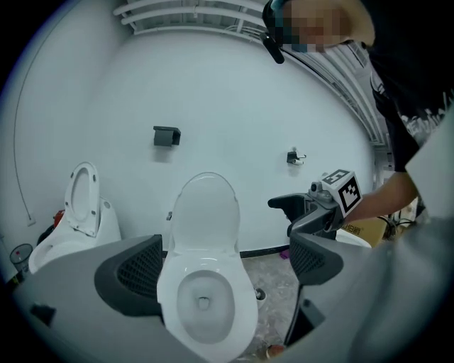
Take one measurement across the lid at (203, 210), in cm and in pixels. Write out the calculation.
Real span ~ 34.1 cm
Opposite edges: (173, 210), (239, 212)
Span in pixels = sqrt((239 - 173)**2 + (212 - 210)**2) = 66 px
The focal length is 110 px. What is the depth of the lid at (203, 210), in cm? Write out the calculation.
Depth = focal length * real span / span in pixels = 110 * 34.1 / 66 = 56.8 cm
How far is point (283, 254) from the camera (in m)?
1.003
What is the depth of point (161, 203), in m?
0.753
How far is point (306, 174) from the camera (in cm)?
103.1
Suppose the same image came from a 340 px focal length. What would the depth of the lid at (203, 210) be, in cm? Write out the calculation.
Depth = focal length * real span / span in pixels = 340 * 34.1 / 66 = 175.7 cm
